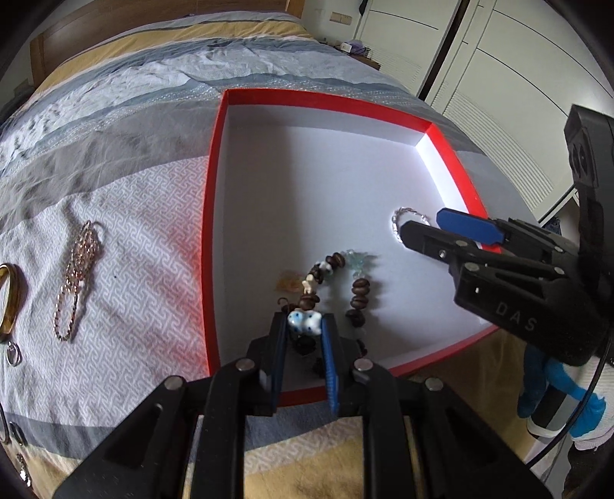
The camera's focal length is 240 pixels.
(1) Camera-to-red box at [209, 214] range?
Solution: Roughly 10.6 centimetres from the viewpoint.
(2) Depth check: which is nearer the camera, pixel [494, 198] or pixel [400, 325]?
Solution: Pixel [400, 325] is closest.
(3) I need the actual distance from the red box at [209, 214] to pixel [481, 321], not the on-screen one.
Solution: It's about 20.4 centimetres.
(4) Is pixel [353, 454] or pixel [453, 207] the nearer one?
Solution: The closer one is pixel [353, 454].
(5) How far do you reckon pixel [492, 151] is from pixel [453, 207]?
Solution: The distance is about 102.7 centimetres.
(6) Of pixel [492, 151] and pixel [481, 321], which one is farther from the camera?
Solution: Probably pixel [492, 151].
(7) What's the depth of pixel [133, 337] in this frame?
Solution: That's 9.8 centimetres.
